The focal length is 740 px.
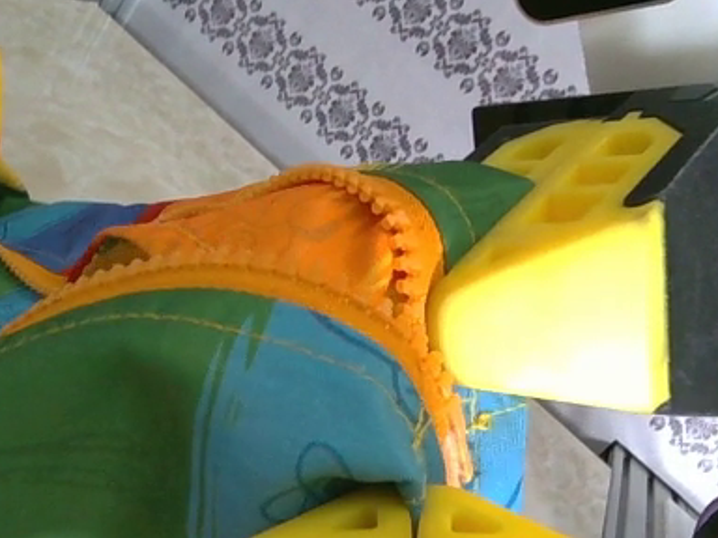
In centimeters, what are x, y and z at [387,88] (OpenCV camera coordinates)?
(3.0, -18.4, 75.0)

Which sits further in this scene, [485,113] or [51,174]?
[51,174]

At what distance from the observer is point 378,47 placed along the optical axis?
747 mm

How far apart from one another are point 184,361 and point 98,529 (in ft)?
0.07

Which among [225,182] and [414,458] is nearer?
[414,458]

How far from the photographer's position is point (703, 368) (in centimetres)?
12.1

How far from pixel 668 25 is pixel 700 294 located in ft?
0.25

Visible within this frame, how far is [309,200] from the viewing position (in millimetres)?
112

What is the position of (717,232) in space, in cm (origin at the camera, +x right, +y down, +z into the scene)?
(6.1, -0.6, 12.2)

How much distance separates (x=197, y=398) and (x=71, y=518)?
21mm

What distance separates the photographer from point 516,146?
5.86 inches

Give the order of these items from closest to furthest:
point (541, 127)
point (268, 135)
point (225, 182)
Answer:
point (541, 127) < point (225, 182) < point (268, 135)

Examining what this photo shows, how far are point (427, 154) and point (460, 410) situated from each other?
0.65m

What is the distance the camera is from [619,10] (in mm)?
154

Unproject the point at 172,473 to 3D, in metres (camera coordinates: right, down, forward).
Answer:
(-0.022, 0.024, 0.087)

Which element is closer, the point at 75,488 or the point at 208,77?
the point at 75,488

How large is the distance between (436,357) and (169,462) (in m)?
0.04

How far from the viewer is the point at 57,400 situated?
0.307ft

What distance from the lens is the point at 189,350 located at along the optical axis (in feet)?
0.29

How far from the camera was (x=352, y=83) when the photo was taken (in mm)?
763

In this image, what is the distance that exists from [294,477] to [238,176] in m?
0.60

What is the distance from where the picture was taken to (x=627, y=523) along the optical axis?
59.2 cm

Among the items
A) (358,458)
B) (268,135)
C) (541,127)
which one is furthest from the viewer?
(268,135)
